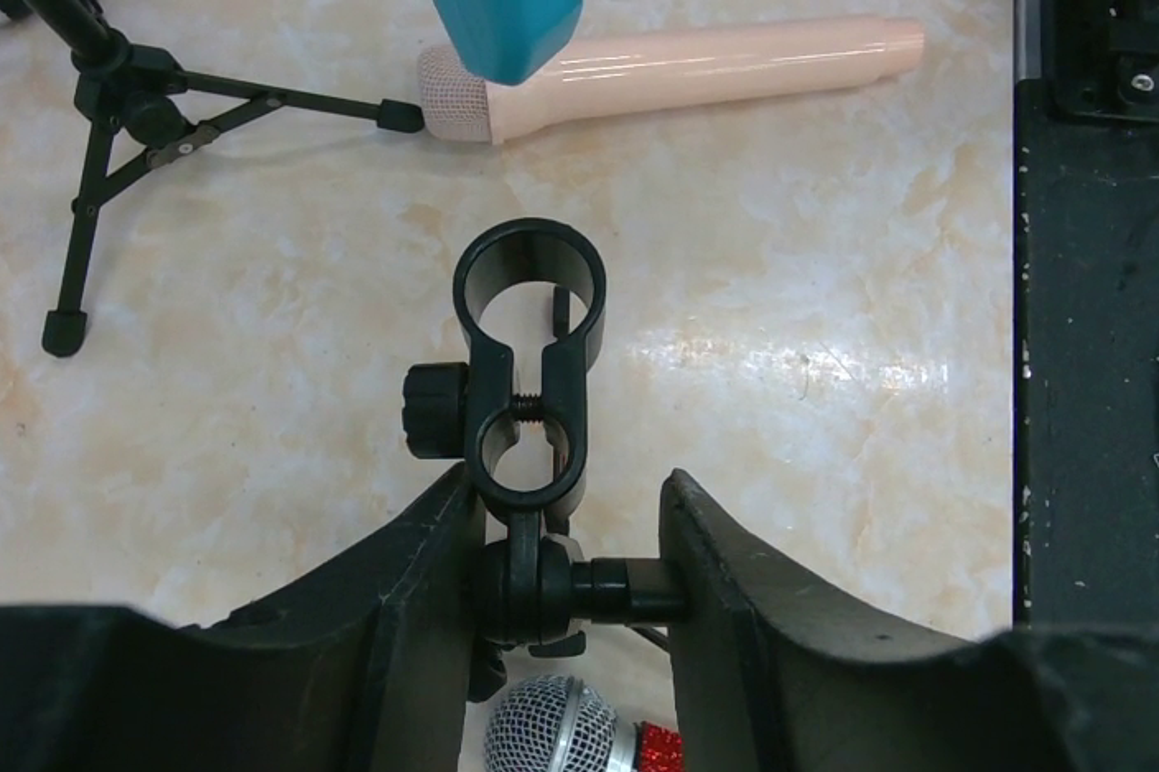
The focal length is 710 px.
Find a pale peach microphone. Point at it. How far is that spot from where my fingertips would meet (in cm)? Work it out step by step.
Where the fingertips would meet: pixel (568, 488), depth ≈ 14.9 cm
Pale peach microphone: pixel (665, 69), depth ≈ 32.1 cm
Forward = object depth − fingertip depth = 32.1 − 14.9 = 17.2 cm
Right of the fingertips ≈ 4.4 cm
Down from the fingertips ≈ -16.6 cm
Distance = √(forward² + right² + down²) = √(17.2² + 4.4² + (-16.6)²) = 24.3 cm
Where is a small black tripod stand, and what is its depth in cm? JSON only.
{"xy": [132, 74], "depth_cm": 28.2}
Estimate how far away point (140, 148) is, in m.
0.35
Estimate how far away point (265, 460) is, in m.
0.31
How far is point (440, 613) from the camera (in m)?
0.10
